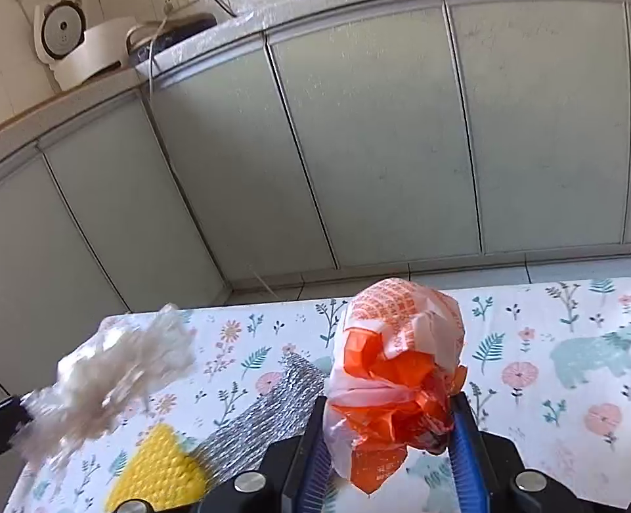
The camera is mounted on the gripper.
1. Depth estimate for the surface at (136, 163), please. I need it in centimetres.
94.9
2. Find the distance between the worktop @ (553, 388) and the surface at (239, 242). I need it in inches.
41.0
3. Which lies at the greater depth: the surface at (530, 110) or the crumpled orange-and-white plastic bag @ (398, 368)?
surface at (530, 110)
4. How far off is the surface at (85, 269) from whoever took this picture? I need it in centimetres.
77.3
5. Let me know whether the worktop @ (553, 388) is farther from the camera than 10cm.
Yes.
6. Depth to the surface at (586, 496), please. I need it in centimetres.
13.8
